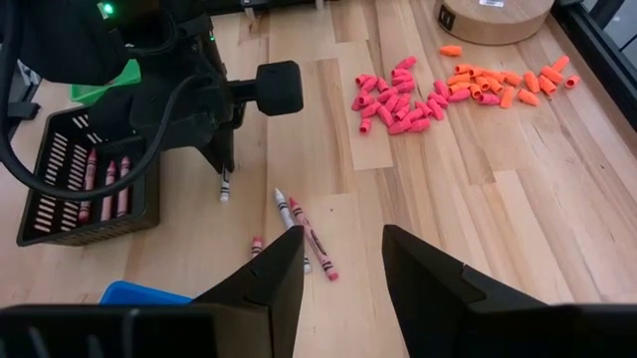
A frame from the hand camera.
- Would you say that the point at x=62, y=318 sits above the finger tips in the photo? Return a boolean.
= false
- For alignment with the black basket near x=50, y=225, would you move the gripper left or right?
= left
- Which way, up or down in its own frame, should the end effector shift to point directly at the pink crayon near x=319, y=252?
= down
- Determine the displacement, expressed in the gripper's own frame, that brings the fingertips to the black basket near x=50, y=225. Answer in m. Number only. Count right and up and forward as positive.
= (-0.264, -0.091, 0.176)
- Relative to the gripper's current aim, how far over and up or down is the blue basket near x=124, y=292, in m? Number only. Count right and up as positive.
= (-0.156, -0.110)
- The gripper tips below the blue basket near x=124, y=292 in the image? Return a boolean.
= false
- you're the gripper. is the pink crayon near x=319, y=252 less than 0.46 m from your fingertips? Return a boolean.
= true
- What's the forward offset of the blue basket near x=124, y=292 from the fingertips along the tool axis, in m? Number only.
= 0.103
